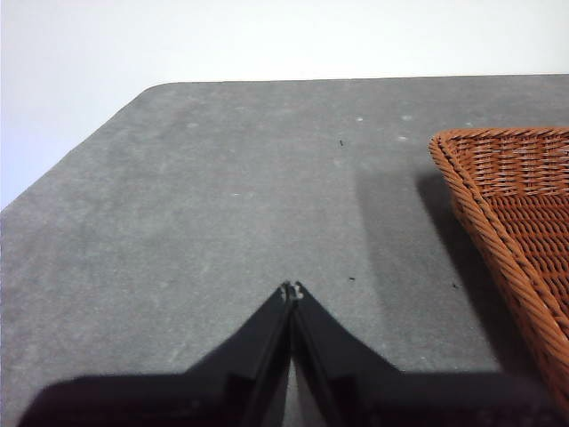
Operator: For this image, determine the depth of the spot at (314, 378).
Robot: It's roughly 9 cm from the lens.
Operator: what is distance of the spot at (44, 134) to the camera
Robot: Roughly 79 cm.
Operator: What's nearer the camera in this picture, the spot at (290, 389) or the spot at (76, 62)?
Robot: The spot at (290, 389) is nearer the lens.
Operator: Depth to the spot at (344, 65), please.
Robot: Roughly 71 cm from the viewpoint.
